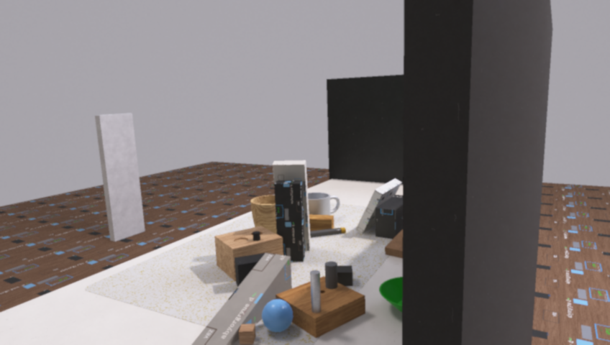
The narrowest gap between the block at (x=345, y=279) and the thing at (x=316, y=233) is 21.9 centimeters.
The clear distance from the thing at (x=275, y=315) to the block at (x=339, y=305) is 0.4 centimeters.
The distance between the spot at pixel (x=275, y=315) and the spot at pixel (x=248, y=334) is 4.2 centimeters.
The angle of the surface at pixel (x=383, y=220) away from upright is 0°.
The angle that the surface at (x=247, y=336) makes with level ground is 90°.
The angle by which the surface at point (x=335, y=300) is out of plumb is 90°.
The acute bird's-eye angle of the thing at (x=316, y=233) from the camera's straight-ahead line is 75°.
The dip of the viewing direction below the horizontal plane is 10°.
